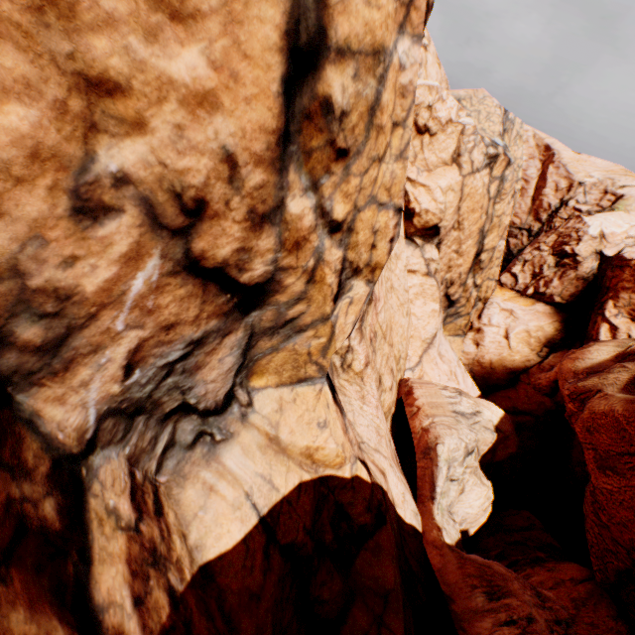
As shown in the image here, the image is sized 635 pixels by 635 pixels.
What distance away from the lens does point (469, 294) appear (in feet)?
102

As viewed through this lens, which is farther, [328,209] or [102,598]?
[328,209]

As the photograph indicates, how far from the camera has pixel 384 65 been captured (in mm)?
6070

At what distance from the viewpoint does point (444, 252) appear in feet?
83.6

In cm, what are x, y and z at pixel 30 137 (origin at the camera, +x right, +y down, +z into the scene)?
(-286, -180, 317)

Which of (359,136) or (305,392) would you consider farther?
(305,392)

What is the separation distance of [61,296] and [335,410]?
816 centimetres

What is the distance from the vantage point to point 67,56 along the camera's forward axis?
314 centimetres

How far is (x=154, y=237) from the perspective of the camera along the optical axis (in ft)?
15.4

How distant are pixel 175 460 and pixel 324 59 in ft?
28.5

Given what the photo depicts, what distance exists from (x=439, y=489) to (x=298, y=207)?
12.3 metres

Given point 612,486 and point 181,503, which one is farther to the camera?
point 612,486

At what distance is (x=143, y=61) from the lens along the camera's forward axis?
357cm

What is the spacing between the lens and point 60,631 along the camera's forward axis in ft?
11.6

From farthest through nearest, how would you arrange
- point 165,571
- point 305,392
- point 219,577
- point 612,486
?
point 612,486, point 305,392, point 219,577, point 165,571

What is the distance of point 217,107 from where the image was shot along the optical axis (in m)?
4.36

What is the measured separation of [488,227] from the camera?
2731cm

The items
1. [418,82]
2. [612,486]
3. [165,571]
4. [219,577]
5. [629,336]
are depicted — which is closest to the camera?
[165,571]

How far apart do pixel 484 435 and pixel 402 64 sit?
1723cm

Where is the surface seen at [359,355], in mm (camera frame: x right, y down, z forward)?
(1895, 1716, 14266)

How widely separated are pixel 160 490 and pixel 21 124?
6923 millimetres

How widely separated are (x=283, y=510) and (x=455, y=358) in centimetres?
1945

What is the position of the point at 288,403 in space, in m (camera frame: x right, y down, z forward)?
(-0.86, 2.53, 9.37)
